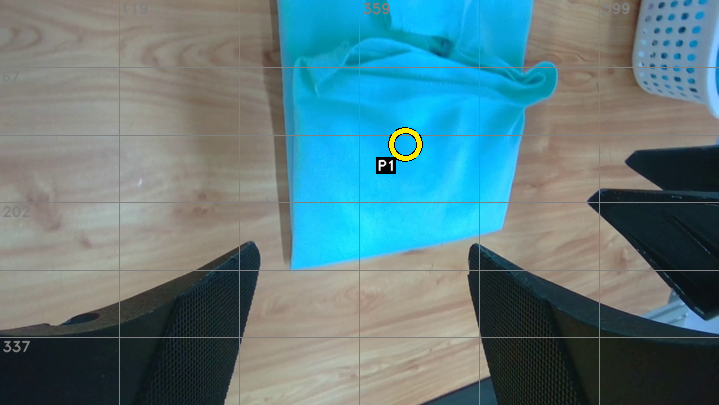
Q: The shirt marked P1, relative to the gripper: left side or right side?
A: right
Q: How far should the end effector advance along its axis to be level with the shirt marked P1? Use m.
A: 0.144
